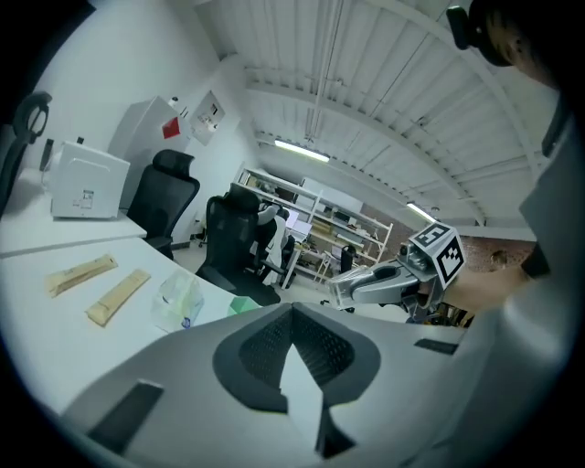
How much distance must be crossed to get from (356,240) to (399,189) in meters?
2.534

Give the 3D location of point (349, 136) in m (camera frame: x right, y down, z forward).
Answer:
(1.421, -2.420, 2.956)

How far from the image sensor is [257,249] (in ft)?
6.343

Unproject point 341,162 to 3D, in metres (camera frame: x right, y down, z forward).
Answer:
(1.664, -2.426, 4.371)

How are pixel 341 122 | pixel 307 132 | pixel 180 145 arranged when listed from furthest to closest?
pixel 307 132 → pixel 341 122 → pixel 180 145

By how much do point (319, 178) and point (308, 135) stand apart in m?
1.686

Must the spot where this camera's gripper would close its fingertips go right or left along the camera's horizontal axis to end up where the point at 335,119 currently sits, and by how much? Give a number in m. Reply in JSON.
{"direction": "right", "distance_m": 0.955}

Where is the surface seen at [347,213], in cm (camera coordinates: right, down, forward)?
(179.8, -60.6, 438.2)

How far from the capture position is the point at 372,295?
0.581 feet

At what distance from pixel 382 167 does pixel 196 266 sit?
17.835 ft

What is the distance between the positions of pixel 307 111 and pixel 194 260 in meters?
4.158

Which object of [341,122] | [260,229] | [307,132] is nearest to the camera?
[260,229]

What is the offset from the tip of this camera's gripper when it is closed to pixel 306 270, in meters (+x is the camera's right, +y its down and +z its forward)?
(0.410, 1.192, 4.222)

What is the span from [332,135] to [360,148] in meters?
0.848

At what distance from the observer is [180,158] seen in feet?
2.810

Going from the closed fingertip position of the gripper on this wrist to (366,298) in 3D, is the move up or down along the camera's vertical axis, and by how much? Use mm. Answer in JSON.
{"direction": "down", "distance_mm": 47}

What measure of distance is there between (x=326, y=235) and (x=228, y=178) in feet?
11.178

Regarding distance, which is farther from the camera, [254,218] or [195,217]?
[195,217]

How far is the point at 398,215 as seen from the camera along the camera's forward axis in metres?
5.006

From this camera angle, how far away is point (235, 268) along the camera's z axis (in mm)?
1267

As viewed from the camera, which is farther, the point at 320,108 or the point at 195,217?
the point at 195,217

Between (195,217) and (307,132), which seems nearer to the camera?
(195,217)

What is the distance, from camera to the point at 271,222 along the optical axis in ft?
5.984

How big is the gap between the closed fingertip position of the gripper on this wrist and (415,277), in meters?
0.181

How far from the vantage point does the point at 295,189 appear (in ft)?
14.056

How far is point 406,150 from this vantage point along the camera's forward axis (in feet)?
6.957

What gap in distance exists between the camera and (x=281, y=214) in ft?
6.448
